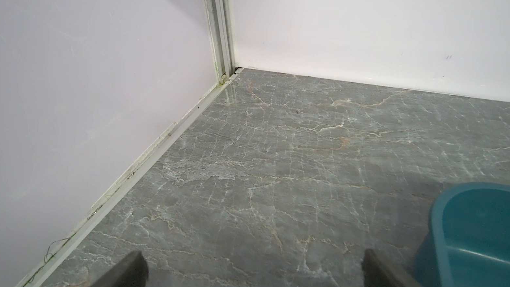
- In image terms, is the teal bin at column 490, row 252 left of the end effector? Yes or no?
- no
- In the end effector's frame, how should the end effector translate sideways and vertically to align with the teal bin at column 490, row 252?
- 0.188 m to the right and 0.062 m down
